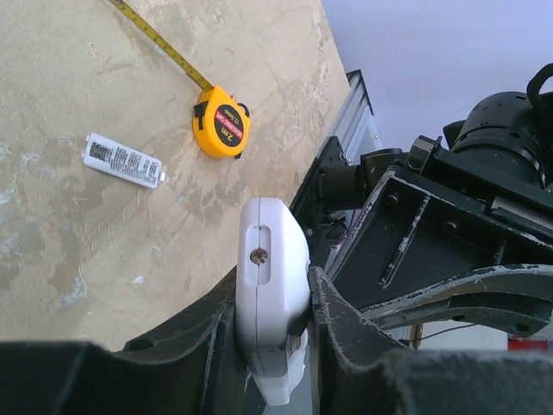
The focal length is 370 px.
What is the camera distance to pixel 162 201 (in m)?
0.310

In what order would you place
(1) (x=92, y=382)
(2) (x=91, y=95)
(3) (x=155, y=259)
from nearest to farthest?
(1) (x=92, y=382) → (2) (x=91, y=95) → (3) (x=155, y=259)

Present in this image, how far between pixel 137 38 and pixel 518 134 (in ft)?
0.927

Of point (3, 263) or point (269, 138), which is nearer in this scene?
point (3, 263)

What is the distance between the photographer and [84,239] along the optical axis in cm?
25.5

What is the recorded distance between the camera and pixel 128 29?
11.54 inches

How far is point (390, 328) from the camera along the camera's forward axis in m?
0.169

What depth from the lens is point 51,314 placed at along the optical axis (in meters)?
0.235

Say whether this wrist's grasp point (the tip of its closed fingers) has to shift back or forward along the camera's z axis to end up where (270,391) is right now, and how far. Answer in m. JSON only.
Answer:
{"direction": "back", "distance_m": 0.029}

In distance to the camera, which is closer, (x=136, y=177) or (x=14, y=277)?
(x=14, y=277)

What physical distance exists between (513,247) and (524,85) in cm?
59.3

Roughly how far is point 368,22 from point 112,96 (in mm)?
514

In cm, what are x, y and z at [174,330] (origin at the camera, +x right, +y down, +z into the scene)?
(-2.2, 2.7, 8.3)

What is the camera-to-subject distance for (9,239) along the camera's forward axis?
0.720 ft

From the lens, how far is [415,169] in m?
0.173

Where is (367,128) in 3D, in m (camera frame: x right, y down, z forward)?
(0.183, -0.158, 0.734)

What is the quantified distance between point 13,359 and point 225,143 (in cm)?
32.4

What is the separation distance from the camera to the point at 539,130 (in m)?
0.212

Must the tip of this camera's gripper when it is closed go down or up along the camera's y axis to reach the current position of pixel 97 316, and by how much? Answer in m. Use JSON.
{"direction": "down", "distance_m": 0.048}

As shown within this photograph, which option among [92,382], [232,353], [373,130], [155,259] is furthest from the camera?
[373,130]

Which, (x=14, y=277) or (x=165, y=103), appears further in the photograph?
(x=165, y=103)

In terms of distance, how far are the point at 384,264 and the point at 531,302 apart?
0.256 feet

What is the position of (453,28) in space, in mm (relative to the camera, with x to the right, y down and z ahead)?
(291, -294, 590)

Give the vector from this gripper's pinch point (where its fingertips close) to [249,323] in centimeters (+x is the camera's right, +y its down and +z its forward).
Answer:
(-0.9, 0.5, -4.9)

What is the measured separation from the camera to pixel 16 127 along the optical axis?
22.7 centimetres

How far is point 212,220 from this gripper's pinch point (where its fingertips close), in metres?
0.217

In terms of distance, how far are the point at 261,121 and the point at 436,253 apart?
30.9 cm
